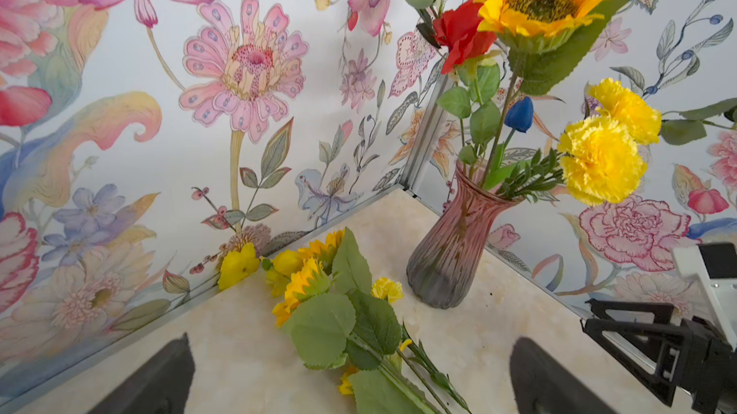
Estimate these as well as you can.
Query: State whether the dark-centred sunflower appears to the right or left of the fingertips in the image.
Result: Right
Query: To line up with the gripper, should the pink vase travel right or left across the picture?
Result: Left
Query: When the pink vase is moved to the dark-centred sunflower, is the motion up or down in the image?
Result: Up
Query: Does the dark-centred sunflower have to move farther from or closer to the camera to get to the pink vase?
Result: Farther
